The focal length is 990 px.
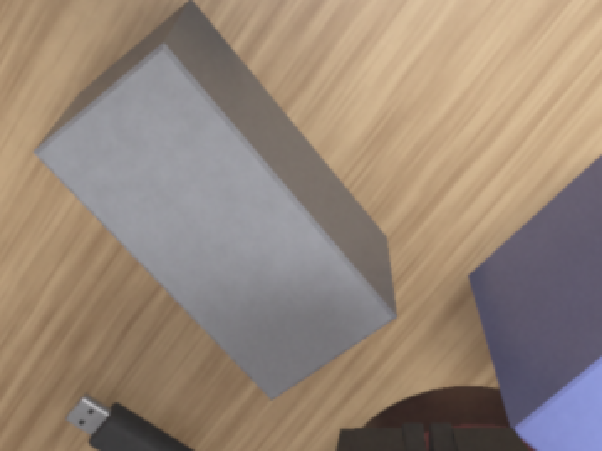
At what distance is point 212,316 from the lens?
16.8 cm

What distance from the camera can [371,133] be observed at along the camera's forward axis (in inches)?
7.53

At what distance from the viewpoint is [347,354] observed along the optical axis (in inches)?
8.30

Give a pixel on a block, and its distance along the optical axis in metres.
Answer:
(225,203), 0.160 metres

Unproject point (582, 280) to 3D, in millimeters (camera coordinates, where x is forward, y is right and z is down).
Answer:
(165, 48, 9)

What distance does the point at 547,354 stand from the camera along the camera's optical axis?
15.8 cm

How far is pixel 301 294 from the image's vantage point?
0.17 metres

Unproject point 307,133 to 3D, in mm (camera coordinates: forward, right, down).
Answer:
(191, 1, -18)

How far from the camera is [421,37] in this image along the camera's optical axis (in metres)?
0.18

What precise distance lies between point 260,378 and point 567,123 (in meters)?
0.08

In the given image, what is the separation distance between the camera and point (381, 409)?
0.22 meters

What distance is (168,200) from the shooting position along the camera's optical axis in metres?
0.16

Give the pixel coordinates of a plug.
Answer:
(143, 448)
